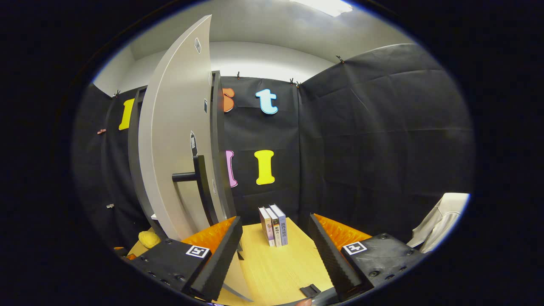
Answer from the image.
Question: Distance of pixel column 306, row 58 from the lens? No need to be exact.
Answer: Estimated at 131cm.

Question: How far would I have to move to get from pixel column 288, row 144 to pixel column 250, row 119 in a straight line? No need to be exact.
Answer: Roughly 38cm in a straight line.

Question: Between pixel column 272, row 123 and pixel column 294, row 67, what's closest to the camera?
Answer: Pixel column 272, row 123 is in front.

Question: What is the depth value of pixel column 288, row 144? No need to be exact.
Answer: The camera is 111cm from pixel column 288, row 144.

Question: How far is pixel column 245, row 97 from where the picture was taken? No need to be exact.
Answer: Depth: 95cm.

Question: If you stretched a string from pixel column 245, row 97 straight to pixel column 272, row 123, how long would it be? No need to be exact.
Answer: Around 32cm.

